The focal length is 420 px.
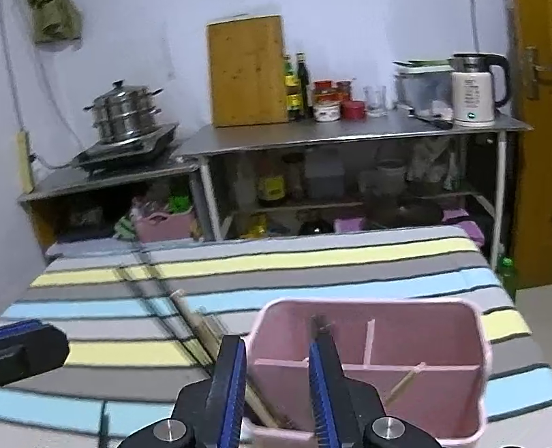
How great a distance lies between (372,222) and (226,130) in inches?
25.32

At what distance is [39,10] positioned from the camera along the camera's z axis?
1410 mm

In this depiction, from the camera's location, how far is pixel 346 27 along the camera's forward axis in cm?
151.1

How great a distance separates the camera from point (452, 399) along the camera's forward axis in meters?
0.232

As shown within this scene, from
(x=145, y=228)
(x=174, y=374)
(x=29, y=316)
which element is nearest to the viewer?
(x=174, y=374)

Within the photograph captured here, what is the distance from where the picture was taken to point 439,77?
1.342 meters

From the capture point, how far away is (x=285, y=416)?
0.253 metres

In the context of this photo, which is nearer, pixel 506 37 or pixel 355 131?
pixel 355 131

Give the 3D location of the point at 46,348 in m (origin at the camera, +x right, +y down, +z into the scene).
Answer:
(-0.093, 0.049, 0.145)

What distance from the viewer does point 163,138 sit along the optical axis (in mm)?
1458

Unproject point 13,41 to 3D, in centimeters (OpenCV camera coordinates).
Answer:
(-103.1, -73.5, 130.6)

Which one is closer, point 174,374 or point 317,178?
point 174,374

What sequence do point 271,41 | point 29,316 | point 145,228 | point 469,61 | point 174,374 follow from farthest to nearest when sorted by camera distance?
1. point 271,41
2. point 145,228
3. point 469,61
4. point 29,316
5. point 174,374

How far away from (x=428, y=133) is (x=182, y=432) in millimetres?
1270

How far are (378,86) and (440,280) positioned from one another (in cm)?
124.2

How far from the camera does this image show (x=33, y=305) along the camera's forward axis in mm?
599

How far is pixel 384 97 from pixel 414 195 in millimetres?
389

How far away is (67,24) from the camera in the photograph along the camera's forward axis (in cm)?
149.3

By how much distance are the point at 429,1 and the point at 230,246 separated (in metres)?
1.378

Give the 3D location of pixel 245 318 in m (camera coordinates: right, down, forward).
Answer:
(-0.037, 0.116, 0.509)

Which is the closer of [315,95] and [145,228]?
[145,228]

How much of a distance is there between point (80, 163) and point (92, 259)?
29.47 inches

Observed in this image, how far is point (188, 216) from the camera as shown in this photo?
1.386 m
